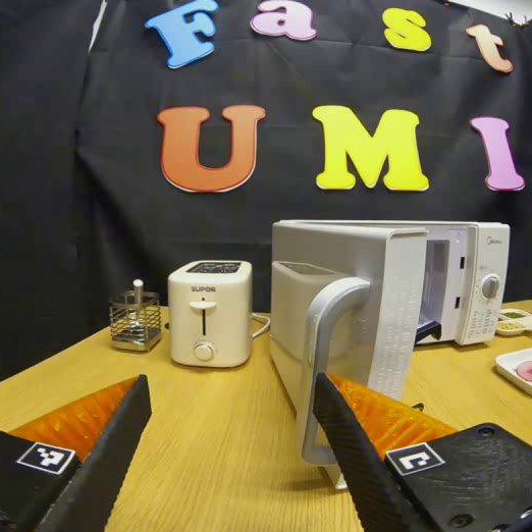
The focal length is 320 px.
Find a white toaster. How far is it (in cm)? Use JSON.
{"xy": [212, 282], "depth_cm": 45.6}
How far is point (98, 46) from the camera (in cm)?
87.7
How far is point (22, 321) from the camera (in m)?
0.669
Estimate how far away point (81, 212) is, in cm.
87.7
